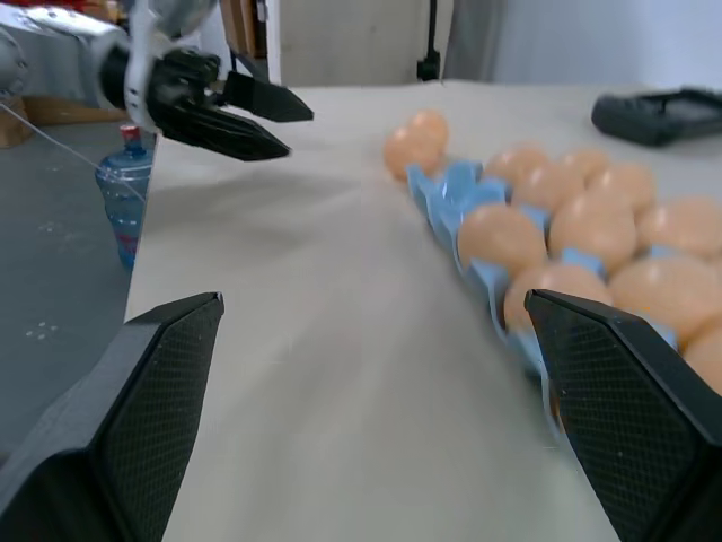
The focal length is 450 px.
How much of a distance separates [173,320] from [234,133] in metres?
0.239

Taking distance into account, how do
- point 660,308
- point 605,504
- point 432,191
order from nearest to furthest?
point 605,504
point 660,308
point 432,191

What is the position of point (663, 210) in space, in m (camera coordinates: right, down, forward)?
(0.179, -0.034, 0.254)

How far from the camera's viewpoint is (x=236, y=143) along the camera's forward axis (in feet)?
0.966

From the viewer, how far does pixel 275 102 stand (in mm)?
360

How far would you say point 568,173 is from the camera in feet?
0.898

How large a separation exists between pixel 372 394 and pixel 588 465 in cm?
11.9

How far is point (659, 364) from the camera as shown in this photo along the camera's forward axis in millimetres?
66

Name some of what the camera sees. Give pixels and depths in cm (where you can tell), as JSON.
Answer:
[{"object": "water bottle", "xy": [119, 186]}, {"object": "carton", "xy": [451, 192], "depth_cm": 30.8}]

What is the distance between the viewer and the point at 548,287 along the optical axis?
0.192 m

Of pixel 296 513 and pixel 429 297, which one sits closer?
pixel 296 513

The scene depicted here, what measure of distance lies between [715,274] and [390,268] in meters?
0.157

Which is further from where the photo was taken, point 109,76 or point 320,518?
point 109,76

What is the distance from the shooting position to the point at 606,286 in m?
0.207

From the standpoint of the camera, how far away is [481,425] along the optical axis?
0.179 meters

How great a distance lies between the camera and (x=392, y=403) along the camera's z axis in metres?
0.187

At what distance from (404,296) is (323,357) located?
6.5cm

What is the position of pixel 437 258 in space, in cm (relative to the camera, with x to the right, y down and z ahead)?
(5.3, -0.7, 28.4)
